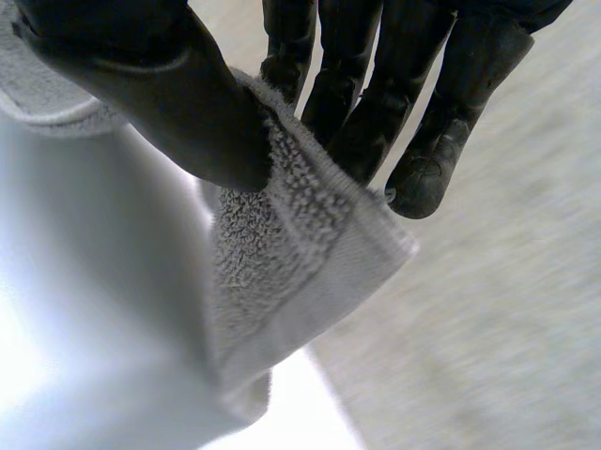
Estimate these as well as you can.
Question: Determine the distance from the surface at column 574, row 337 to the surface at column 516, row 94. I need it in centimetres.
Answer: 31.0

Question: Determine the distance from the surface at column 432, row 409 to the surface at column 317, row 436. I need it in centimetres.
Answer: 15.6

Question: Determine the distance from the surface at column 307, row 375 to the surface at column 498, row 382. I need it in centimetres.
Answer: 25.5

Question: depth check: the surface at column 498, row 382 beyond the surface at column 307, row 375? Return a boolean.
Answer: false

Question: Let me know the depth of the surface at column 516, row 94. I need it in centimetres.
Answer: 48.1

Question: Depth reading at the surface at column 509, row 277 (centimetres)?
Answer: 46.3

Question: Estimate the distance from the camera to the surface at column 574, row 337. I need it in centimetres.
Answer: 42.7

